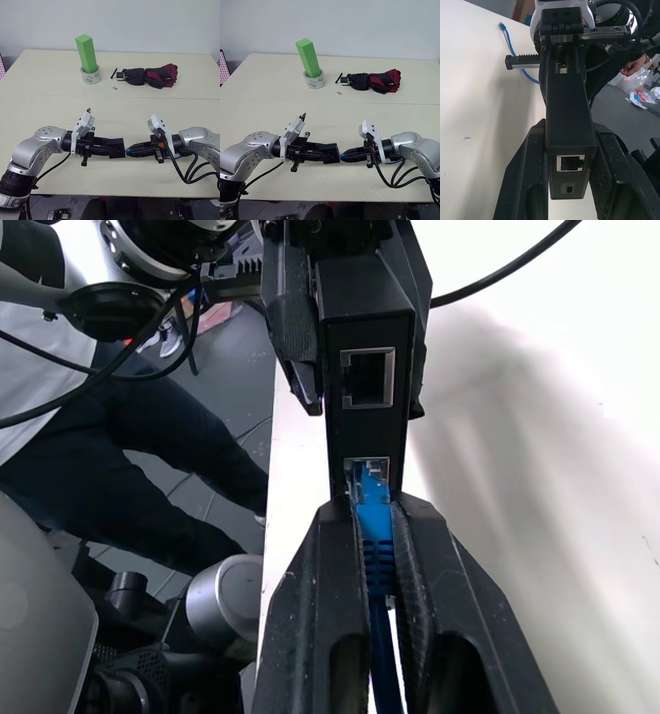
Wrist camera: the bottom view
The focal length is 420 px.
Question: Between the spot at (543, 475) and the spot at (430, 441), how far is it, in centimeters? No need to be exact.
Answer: The straight-line distance between the spot at (430, 441) and the spot at (543, 475) is 6 cm.

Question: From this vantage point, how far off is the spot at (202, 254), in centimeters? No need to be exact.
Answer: The z-distance from the camera to the spot at (202, 254) is 26 cm.

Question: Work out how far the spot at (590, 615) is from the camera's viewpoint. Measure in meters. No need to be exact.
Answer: From the lens, the spot at (590, 615) is about 0.15 m away.

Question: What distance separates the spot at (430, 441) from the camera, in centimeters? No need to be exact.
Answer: Seen from the camera, the spot at (430, 441) lies at a depth of 23 cm.

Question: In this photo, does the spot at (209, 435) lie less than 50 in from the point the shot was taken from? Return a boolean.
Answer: true

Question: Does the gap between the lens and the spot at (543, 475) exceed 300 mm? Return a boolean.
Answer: false

